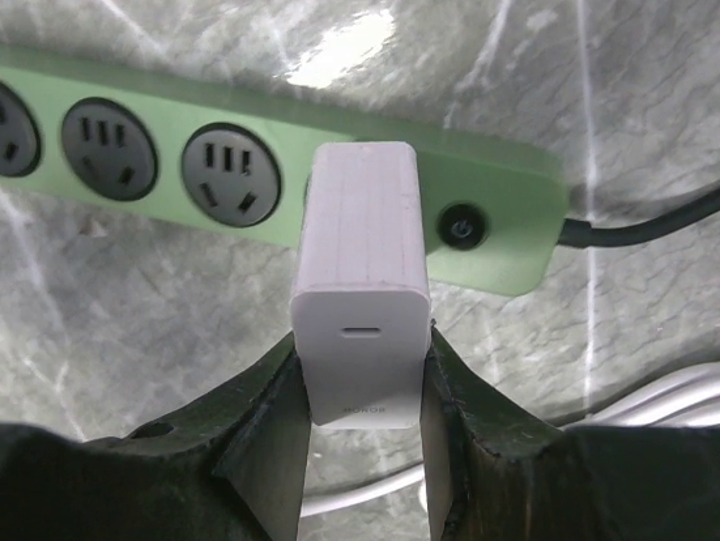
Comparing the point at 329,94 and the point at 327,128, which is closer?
the point at 327,128

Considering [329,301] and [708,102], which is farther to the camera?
[708,102]

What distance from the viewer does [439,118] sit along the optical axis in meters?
0.181

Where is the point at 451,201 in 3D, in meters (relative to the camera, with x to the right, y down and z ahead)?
(0.029, -0.022, 0.164)

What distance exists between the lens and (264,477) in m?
0.090

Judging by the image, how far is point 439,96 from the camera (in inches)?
6.99

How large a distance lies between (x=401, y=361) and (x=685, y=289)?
0.138 meters

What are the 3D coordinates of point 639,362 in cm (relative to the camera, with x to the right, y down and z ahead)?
(11.8, 3.9, 21.0)

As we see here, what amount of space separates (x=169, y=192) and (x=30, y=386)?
7.67 inches

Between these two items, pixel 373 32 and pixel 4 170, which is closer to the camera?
pixel 373 32

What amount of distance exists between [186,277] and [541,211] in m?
0.161

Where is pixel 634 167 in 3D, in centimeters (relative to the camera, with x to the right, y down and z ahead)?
(9.6, -3.6, 17.4)

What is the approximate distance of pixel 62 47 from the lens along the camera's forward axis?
20.0 centimetres

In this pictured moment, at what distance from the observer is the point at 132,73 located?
190 mm

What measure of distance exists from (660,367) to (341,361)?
6.34 inches

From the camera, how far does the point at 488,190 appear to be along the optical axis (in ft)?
0.523

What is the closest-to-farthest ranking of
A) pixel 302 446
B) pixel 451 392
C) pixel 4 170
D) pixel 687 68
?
1. pixel 451 392
2. pixel 302 446
3. pixel 687 68
4. pixel 4 170

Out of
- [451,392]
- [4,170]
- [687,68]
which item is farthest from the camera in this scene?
[4,170]

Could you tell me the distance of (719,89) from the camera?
0.157 metres

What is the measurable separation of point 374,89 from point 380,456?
18.5cm

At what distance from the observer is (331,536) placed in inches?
12.37

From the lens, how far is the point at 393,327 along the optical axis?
10.9 cm

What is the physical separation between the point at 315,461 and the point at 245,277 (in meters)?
0.117
